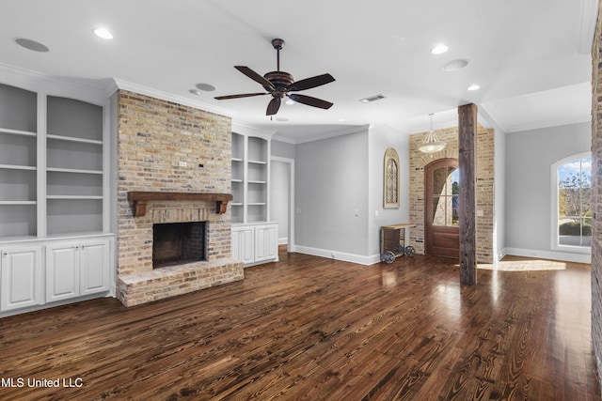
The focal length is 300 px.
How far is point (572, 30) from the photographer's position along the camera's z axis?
2.63 meters

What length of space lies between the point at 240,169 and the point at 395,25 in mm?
4186

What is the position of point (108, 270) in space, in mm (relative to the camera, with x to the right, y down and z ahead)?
(-2641, 969, 4059)

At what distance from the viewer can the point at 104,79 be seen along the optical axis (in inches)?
150

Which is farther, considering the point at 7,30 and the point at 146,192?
the point at 146,192

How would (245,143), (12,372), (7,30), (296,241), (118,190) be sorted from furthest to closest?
1. (296,241)
2. (245,143)
3. (118,190)
4. (7,30)
5. (12,372)

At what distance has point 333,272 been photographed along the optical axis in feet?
17.7

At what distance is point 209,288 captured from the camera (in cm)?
445

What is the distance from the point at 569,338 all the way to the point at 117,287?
522 centimetres

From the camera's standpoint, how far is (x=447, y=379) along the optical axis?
2.20 m

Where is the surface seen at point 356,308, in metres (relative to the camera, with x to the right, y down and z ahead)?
(0.69, 1.33, 3.63)

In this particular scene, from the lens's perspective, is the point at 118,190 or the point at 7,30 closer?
the point at 7,30

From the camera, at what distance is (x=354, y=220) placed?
20.7 feet

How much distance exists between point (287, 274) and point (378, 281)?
1.57 metres

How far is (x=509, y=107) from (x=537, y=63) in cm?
250

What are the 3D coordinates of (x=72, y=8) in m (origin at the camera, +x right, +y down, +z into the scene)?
(-1.86, -1.56, 2.40)

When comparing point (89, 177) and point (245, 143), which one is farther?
point (245, 143)

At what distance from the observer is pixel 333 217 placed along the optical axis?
22.0 ft

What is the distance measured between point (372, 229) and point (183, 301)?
3.85 meters

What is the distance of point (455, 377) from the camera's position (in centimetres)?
223

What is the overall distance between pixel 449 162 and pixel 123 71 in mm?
6608

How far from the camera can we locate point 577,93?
4.69 metres

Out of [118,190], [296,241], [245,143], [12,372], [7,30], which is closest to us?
[12,372]
